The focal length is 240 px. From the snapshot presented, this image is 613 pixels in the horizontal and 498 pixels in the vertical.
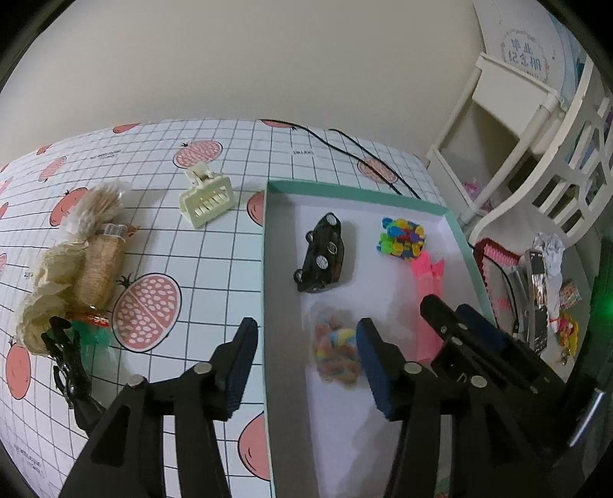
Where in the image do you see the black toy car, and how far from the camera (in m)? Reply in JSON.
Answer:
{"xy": [322, 255], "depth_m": 0.176}

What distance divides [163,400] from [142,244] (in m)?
0.173

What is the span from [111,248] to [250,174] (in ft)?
0.571

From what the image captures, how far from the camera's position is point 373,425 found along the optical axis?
14.5 centimetres

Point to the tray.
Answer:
[268, 276]

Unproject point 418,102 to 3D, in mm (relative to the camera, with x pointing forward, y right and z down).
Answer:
(359, 233, -331)

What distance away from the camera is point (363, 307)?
0.195 meters

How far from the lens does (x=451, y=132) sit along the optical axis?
41.0cm

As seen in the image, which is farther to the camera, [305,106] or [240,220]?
[305,106]

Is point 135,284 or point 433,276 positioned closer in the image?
point 135,284

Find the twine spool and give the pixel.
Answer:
[100,276]

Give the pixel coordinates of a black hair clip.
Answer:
(71, 368)

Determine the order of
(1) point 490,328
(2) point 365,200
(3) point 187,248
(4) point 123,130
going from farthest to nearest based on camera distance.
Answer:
(4) point 123,130
(2) point 365,200
(3) point 187,248
(1) point 490,328

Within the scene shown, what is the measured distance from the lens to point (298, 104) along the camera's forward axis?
1.235 feet

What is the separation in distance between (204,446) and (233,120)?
0.407 metres

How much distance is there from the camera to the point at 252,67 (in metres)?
0.302

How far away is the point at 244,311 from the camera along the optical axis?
176 mm

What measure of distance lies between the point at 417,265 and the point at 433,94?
397mm

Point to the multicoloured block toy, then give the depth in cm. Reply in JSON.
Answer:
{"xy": [402, 238], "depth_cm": 20.5}

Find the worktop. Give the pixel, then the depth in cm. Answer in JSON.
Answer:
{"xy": [215, 245], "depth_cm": 20.1}

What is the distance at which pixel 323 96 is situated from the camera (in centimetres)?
36.4

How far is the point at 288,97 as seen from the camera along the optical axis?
36.2 centimetres

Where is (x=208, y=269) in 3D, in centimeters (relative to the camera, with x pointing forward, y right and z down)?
(18.8, -8.2, 0.5)
